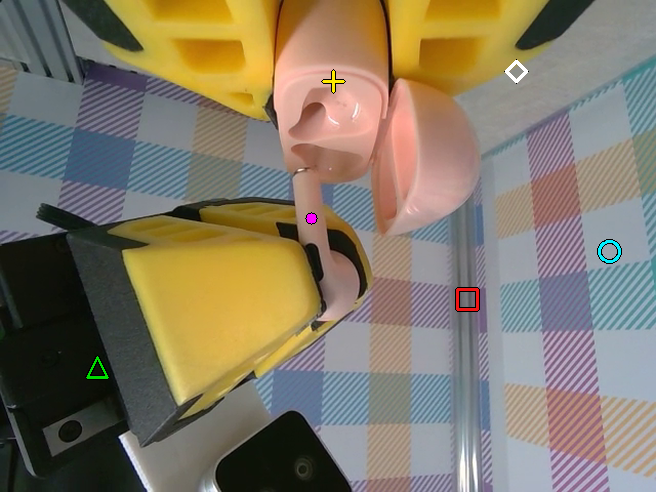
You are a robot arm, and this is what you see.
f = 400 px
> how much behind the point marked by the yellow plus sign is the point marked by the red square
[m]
approximately 0.745 m
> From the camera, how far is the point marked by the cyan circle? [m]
approximately 0.571 m
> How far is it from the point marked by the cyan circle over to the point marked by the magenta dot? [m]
approximately 0.631 m
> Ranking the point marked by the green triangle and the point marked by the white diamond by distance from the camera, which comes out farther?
the point marked by the white diamond
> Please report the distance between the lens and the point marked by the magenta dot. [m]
approximately 0.084 m
